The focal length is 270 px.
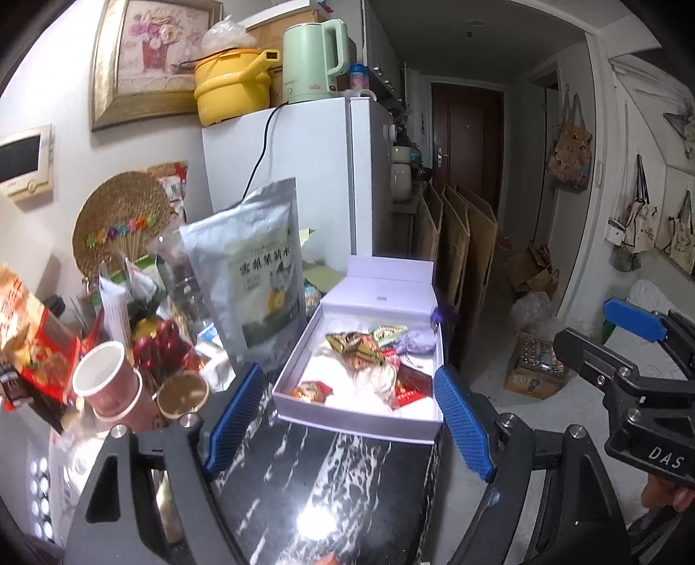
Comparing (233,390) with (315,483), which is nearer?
(233,390)

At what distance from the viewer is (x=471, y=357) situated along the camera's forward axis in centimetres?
138.1

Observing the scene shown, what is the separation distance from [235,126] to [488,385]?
1531 millimetres

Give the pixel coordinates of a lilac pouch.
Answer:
[417, 341]

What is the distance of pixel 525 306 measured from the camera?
1.363m

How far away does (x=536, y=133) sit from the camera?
1.762 metres

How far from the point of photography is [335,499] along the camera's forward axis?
248 mm

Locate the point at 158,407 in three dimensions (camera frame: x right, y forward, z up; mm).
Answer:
(-248, 265, -150)

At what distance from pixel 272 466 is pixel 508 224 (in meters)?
3.368

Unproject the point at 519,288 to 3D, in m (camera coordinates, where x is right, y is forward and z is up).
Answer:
(1.192, 1.565, 0.040)

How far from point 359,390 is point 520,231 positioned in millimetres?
2914

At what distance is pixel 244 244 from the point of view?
13.07 inches

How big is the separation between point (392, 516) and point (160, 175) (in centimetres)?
80.8

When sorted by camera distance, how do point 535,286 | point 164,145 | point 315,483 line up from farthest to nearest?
point 535,286, point 164,145, point 315,483

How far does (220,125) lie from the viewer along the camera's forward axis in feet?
1.907

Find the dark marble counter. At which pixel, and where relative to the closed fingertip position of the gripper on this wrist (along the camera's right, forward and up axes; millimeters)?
(348, 487), offset (2, 131, -198)

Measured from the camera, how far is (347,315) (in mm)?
498

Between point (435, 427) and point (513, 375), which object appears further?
point (513, 375)

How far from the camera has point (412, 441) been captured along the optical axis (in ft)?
1.014
